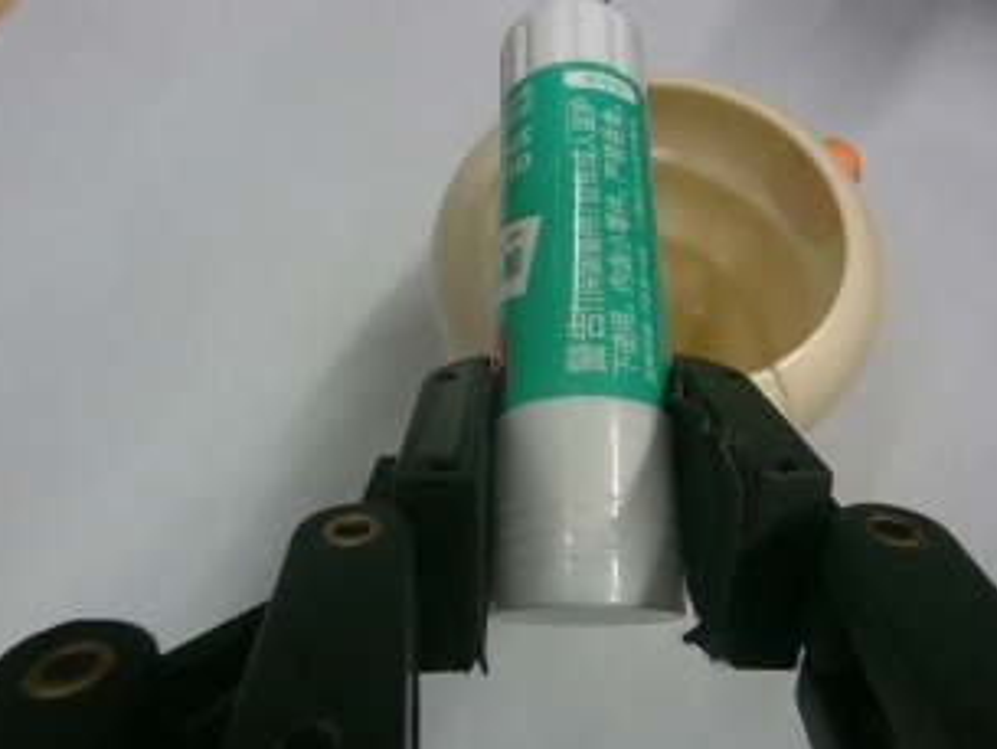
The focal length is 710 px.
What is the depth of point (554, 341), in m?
0.10
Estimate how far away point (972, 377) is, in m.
0.25
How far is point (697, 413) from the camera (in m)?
0.09
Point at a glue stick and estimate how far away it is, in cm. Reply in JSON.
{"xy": [586, 554], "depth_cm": 8.5}
